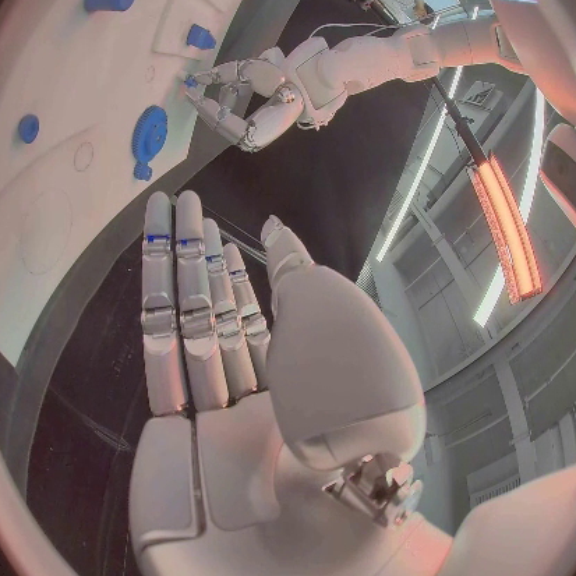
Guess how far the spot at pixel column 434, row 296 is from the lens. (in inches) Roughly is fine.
I'd estimate 85in.
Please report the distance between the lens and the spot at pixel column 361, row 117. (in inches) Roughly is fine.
It's about 28in away.
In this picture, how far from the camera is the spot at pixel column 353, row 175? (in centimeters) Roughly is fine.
About 86cm from the camera.
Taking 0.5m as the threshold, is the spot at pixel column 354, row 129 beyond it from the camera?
Yes
